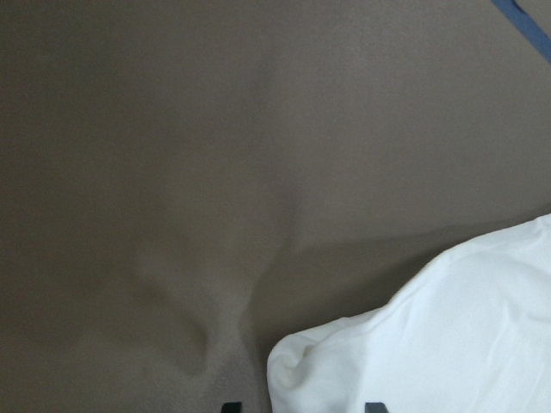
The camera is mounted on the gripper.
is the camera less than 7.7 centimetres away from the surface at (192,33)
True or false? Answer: False.
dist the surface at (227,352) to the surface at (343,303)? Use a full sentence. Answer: The 3D distance between the surface at (227,352) and the surface at (343,303) comes to 5.9 centimetres.
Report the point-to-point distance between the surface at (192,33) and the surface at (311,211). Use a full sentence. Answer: The segment joining the surface at (192,33) and the surface at (311,211) has a length of 8.6 centimetres.
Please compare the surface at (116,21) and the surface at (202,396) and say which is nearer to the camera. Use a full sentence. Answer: When the surface at (116,21) and the surface at (202,396) are compared by distance to the camera, the closer is the surface at (116,21).
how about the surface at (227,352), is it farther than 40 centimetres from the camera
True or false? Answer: False.
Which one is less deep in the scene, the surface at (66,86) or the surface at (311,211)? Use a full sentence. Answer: In this photo, of the surface at (66,86) and the surface at (311,211), the one closer to the camera is the surface at (66,86).
